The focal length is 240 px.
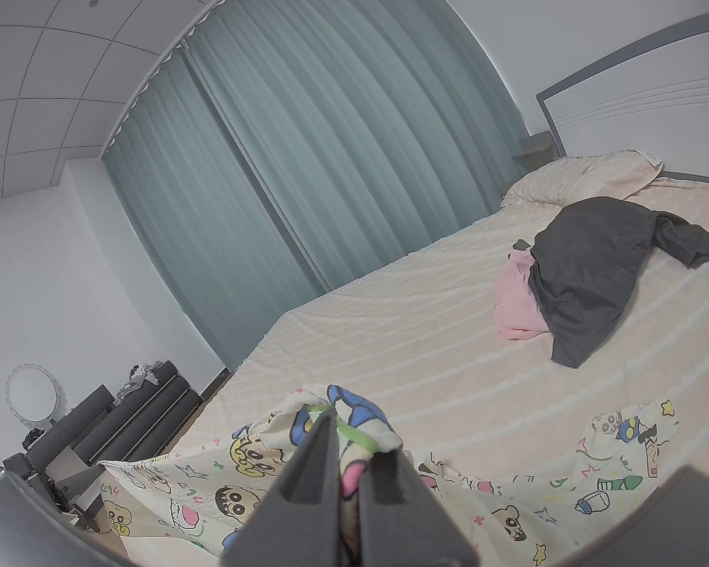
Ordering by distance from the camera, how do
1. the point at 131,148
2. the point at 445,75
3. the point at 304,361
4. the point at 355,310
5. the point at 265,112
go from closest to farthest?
the point at 304,361
the point at 355,310
the point at 445,75
the point at 265,112
the point at 131,148

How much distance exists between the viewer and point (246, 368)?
3.431 feet

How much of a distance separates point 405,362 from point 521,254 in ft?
1.266

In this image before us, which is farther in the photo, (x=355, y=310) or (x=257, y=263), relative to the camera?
(x=257, y=263)

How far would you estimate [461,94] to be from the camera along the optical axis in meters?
1.238

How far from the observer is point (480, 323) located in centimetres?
52.2

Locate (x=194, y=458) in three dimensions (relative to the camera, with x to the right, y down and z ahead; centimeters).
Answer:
(-9.6, 10.7, 11.0)

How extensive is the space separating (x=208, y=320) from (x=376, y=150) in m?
2.100

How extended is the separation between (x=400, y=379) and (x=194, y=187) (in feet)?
6.803

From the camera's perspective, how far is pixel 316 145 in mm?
1442

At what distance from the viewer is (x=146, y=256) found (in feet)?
6.589

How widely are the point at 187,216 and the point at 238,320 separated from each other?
1.030m

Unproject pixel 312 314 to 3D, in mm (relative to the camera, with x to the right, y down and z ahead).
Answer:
(-224, 164, 1274)

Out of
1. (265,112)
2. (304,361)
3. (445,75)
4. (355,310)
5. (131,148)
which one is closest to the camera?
(304,361)

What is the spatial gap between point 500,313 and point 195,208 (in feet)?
7.131

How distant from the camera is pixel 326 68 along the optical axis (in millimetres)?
1240

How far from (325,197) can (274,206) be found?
0.384 metres

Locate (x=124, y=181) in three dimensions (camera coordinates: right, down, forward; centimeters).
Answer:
(-236.4, -106.3, 178.1)

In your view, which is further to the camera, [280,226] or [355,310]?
[280,226]

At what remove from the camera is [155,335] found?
1.845 metres

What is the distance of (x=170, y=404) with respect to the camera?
1704 mm

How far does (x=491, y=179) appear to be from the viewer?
4.624 feet

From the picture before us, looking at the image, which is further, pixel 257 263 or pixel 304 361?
pixel 257 263
